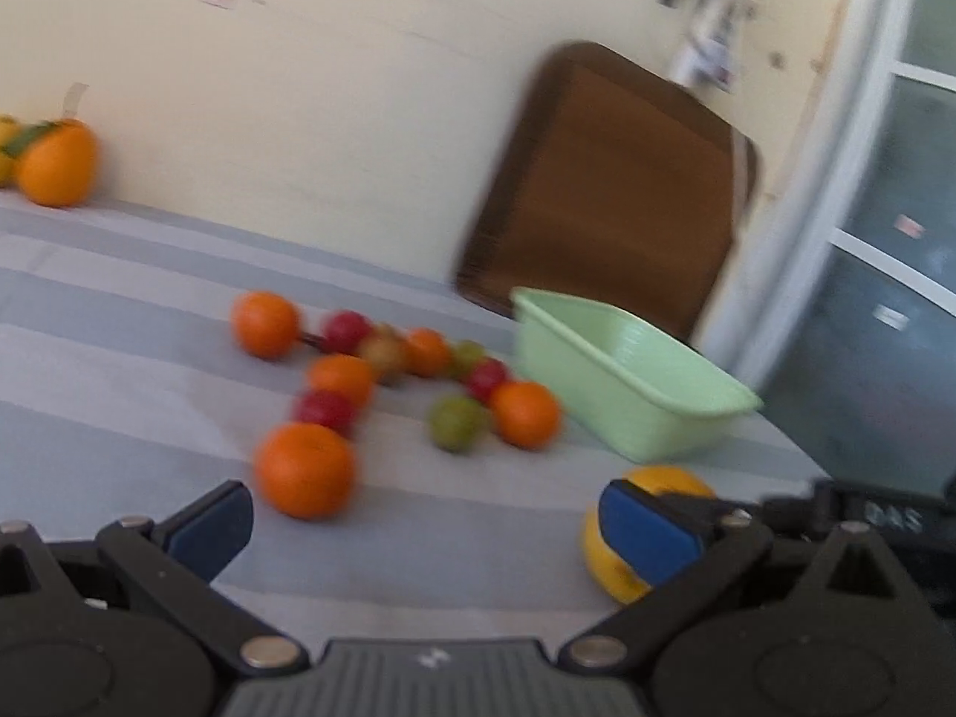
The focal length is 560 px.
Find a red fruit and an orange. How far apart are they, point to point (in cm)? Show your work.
Red fruit: at (327, 409), depth ≈ 23.8 cm
Orange: at (306, 469), depth ≈ 19.5 cm
Offset in the image plane ≈ 1.8 cm
Depth offset = 23.8 - 19.5 = 4.3 cm
Straight-line distance = sqrt(offset in the image plane^2 + depth offset^2) = sqrt(1.8^2 + 4.3^2) = 4.7 cm
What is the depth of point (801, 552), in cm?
7.9
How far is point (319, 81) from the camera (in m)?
0.481
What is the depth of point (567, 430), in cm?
35.5
